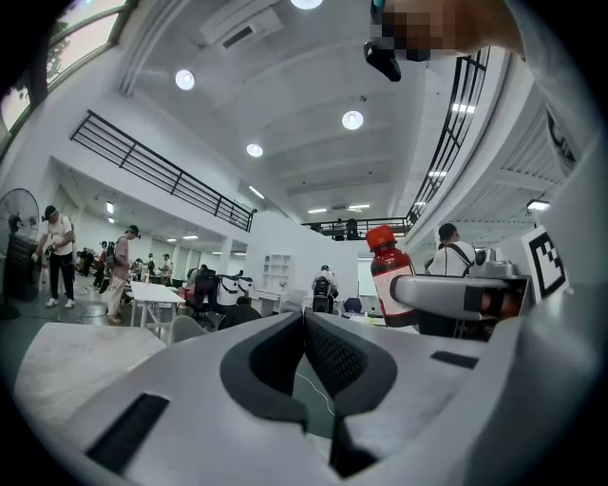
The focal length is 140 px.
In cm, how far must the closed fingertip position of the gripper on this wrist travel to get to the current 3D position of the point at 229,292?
426.0

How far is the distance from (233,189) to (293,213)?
4150 mm

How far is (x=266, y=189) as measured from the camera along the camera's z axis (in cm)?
635.9

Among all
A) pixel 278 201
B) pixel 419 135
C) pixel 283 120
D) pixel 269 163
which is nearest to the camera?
pixel 419 135

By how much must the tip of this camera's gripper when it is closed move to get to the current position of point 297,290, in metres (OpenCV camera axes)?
(-0.126, 1.290, 3.765)

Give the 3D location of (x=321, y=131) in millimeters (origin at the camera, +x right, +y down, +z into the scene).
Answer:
(660, -3778, 4114)

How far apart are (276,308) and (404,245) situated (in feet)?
16.228

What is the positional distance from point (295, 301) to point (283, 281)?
2.304 feet

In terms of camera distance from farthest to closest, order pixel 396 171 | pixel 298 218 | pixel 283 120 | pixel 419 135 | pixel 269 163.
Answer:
pixel 298 218
pixel 269 163
pixel 396 171
pixel 283 120
pixel 419 135

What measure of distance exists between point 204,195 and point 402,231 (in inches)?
281.73

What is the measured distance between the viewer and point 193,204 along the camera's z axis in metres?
3.451

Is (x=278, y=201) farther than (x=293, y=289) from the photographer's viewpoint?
Yes

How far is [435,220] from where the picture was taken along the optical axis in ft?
8.081

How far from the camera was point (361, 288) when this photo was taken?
521.7 centimetres

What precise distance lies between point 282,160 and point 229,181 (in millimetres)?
2349

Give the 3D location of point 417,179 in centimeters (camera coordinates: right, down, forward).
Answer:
(432.6, -236.9, 427.0)

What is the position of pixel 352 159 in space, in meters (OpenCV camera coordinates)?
(2.025, -3.315, 5.078)

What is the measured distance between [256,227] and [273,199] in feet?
7.482

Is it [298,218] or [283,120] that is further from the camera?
[298,218]

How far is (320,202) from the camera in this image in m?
8.232

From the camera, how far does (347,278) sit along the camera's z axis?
3.637 metres

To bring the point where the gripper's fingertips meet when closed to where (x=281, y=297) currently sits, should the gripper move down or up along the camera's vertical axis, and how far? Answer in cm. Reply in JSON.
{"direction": "down", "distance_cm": 145.2}

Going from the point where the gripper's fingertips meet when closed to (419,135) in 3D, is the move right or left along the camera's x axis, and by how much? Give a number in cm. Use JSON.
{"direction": "right", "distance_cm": 317.8}

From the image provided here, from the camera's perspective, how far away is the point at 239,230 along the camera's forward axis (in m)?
4.984

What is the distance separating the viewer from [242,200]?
6.434 metres

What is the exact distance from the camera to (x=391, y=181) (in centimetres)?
555.6
